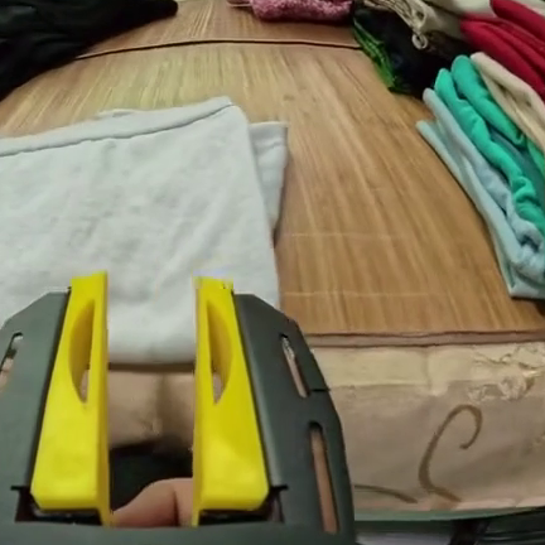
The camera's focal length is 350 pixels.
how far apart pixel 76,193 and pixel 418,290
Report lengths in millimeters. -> 360 millimeters.
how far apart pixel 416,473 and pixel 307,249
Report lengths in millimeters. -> 229 millimeters.
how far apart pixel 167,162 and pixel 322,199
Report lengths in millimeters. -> 179 millimeters.
